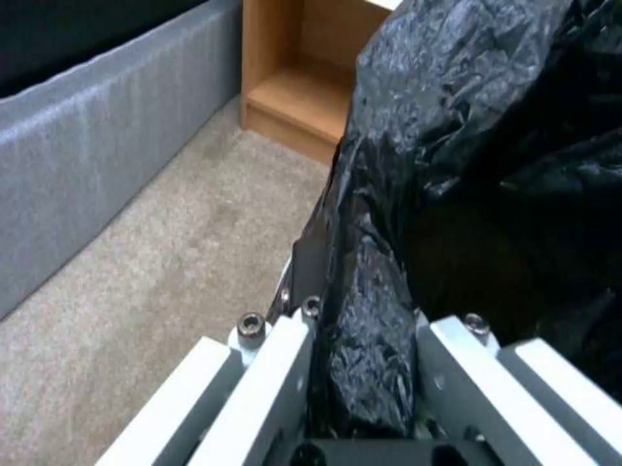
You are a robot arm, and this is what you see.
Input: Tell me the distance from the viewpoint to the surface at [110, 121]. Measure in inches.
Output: approx. 18 inches
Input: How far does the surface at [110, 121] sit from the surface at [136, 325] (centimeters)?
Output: approx. 23 centimeters
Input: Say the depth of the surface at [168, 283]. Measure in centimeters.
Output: approx. 48 centimeters
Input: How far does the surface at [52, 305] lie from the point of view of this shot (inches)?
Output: approx. 17 inches
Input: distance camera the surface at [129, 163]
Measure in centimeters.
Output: approx. 52 centimeters
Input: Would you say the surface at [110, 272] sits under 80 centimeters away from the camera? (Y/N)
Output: Y
